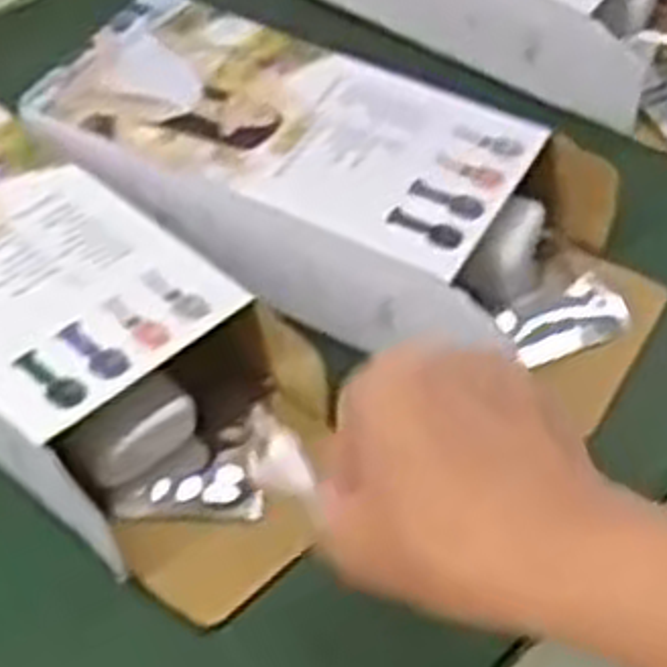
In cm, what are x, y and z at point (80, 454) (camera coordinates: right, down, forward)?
(-8.9, 4.3, 51.4)

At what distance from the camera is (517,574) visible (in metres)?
0.369

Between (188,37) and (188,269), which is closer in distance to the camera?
(188,269)

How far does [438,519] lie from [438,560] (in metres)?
0.011

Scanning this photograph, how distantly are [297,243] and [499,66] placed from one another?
0.186 m

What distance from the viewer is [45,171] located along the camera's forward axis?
0.565 metres

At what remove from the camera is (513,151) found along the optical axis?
1.919 feet

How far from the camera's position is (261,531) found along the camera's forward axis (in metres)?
0.517

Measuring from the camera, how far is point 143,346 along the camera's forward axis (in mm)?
509

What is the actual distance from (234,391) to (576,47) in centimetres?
23.9

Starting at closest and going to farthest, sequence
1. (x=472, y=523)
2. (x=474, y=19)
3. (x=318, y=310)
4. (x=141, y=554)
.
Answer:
(x=472, y=523), (x=141, y=554), (x=318, y=310), (x=474, y=19)

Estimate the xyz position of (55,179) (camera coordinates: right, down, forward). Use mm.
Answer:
(-104, -57, 562)

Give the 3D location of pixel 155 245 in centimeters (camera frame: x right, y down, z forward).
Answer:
(-6.5, -3.2, 54.0)

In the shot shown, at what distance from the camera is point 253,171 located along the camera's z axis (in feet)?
1.880

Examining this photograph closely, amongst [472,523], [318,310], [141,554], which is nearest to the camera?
[472,523]

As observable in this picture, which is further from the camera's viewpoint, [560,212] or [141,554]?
[560,212]

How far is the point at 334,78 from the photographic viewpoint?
612 mm

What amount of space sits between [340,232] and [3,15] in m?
0.251

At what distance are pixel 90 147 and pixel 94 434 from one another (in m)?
0.122

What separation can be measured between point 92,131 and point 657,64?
11.29 inches

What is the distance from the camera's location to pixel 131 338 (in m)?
0.511

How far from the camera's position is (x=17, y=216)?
21.64 inches

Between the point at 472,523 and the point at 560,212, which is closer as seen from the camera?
the point at 472,523
